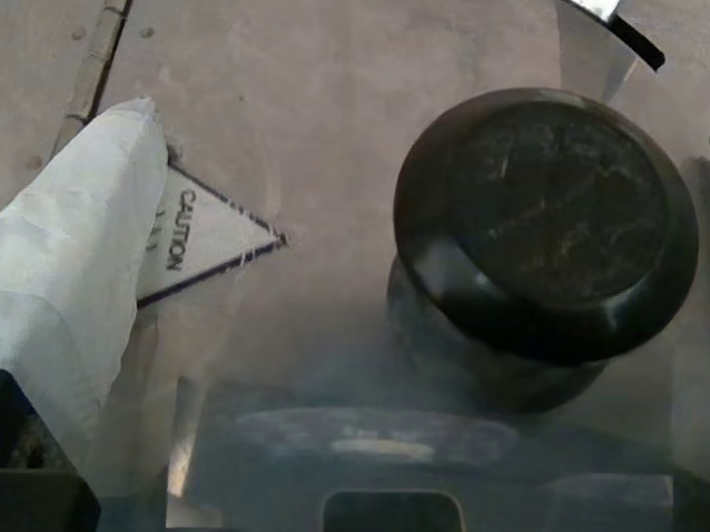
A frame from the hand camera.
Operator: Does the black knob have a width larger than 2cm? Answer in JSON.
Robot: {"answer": true}
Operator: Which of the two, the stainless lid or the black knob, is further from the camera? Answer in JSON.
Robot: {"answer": "stainless lid"}
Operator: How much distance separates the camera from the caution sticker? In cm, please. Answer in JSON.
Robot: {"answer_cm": 12.3}
